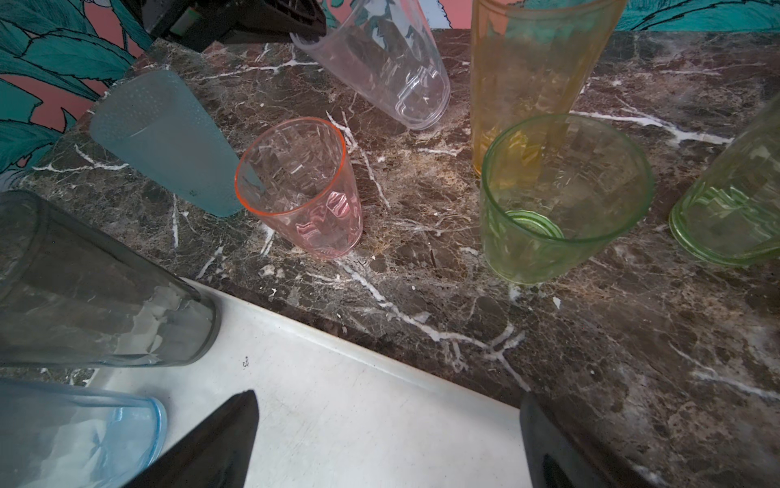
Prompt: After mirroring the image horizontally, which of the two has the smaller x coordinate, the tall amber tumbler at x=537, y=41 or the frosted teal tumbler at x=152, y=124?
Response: The tall amber tumbler

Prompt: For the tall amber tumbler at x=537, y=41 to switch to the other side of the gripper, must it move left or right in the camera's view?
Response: Left

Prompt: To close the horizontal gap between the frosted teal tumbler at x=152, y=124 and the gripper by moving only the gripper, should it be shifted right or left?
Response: Left

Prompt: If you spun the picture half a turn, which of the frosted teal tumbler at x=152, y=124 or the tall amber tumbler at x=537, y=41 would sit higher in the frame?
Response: The frosted teal tumbler

